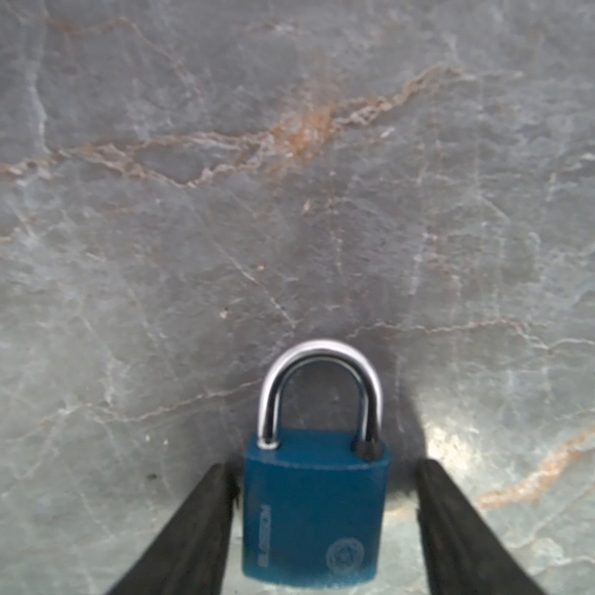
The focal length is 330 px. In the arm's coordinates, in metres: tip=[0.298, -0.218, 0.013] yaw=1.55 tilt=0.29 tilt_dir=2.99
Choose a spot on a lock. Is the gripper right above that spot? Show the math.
Lock: pixel (314, 474)
Spot straight below the gripper: (316, 486)
Offset right in the picture ~ 0.000 m
Offset up in the picture ~ 0.012 m
Picture right, in the arm's axes = (cos(yaw), sin(yaw)) = (cos(1.55), sin(1.55)) = (0.021, 1.000)
Picture up, in the arm's axes = (-sin(yaw), cos(yaw)) = (-1.000, 0.021)
Move = offset right * picture right + offset up * picture up = 0.000 * (0.021, 1.000) + 0.012 * (-1.000, 0.021) = (-0.012, 0.000) m
Target = tip + move = (0.298, -0.218) + (-0.012, 0.000) = (0.286, -0.218) m
Distance to move = sqrt((-0.012)**2 + 0.000**2) = 0.012 m
Lined up (within 0.02 m)? 0.012 < 0.02, so yes
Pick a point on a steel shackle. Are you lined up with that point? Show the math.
Steel shackle: pixel (321, 350)
Spot straight below the gripper: (316, 486)
Offset right in the picture ~ 0.002 m
Offset up in the picture ~ 0.037 m
Picture right, in the arm's axes = (cos(yaw), sin(yaw)) = (cos(1.55), sin(1.55)) = (0.021, 1.000)
Picture up, in the arm's axes = (-sin(yaw), cos(yaw)) = (-1.000, 0.021)
Move = offset right * picture right + offset up * picture up = 0.002 * (0.021, 1.000) + 0.037 * (-1.000, 0.021) = (-0.037, 0.003) m
Target = tip + move = (0.298, -0.218) + (-0.037, 0.003) = (0.261, -0.215) m
Distance to move = sqrt((-0.037)**2 + 0.003**2) = 0.037 m
Lined up (within 0.02 m)? 0.037 >= 0.02, so no
